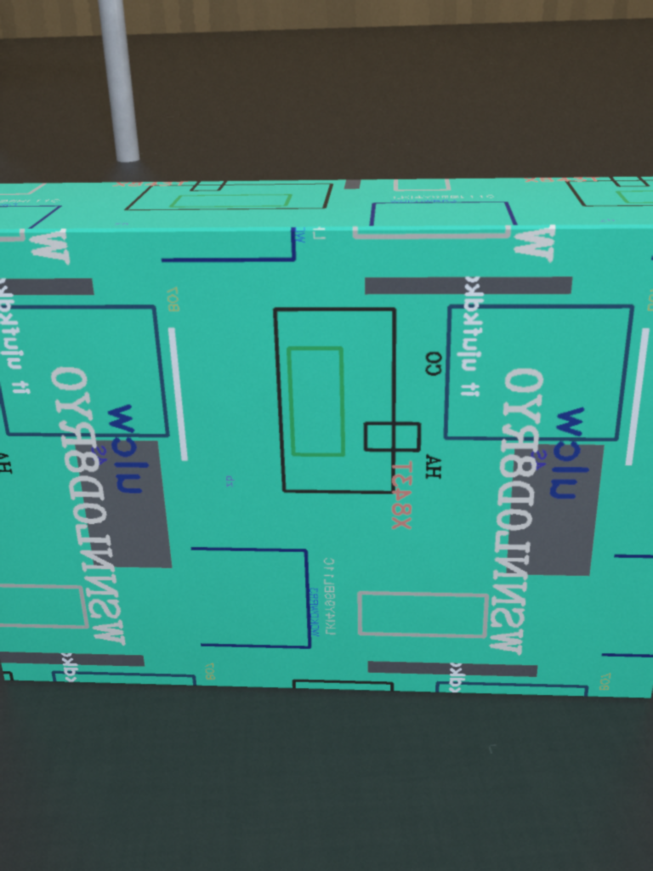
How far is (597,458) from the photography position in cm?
28.0

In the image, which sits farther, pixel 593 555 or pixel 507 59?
pixel 507 59

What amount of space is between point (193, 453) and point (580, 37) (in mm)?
2704

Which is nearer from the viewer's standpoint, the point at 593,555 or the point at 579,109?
the point at 593,555

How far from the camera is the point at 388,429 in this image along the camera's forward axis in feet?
0.92

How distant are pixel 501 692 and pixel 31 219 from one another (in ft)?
0.68

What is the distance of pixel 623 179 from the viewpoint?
0.30m

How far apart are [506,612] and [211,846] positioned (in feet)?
0.37

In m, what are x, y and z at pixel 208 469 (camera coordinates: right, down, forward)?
(-0.035, 0.010, 0.291)

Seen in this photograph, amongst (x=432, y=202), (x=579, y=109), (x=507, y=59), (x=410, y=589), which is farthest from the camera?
(x=507, y=59)

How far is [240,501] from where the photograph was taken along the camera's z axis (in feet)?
0.97

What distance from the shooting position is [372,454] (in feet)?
0.94

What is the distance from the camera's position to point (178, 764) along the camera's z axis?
0.976ft

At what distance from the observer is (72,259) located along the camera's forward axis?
10.43 inches

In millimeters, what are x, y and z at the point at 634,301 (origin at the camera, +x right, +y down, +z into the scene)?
(82, -36, 259)

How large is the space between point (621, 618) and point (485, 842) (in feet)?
0.27

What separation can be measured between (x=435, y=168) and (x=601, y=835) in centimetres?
93.1

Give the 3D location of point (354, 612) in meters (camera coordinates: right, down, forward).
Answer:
(0.009, 0.057, 0.311)

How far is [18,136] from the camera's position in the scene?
4.538 ft

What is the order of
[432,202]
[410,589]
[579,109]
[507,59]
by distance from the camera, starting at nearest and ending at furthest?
[432,202]
[410,589]
[579,109]
[507,59]

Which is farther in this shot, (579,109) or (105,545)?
(579,109)

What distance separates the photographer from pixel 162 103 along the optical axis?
166.3 centimetres

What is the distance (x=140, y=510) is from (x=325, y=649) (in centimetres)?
7.6
